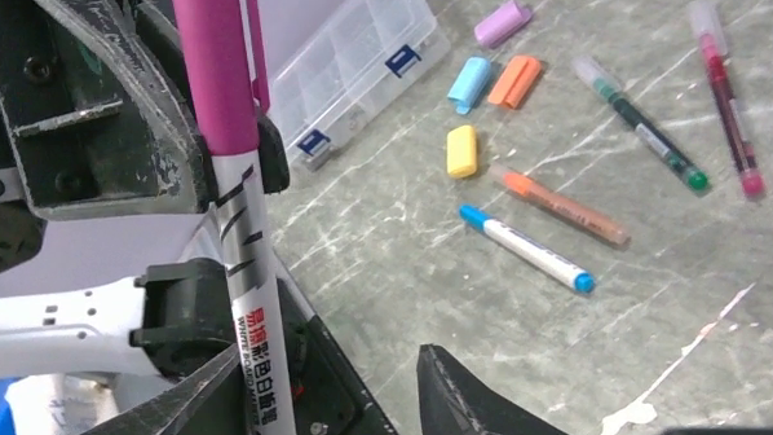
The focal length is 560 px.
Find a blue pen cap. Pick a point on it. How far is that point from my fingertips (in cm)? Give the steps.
Where the fingertips would meet: pixel (338, 357), depth ≈ 14.9 cm
Blue pen cap: pixel (469, 84), depth ≈ 46.0 cm
Ahead = object depth - fingertip depth = 46.0 - 14.9 = 31.1 cm
Right of the fingertips ≈ 9.6 cm
Down from the fingertips ≈ -18.4 cm
Total distance = √(ahead² + right² + down²) = √(31.1² + 9.6² + (-18.4)²) = 37.4 cm
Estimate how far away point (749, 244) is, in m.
0.30
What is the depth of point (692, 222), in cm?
32.2
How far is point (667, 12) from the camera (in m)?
0.38
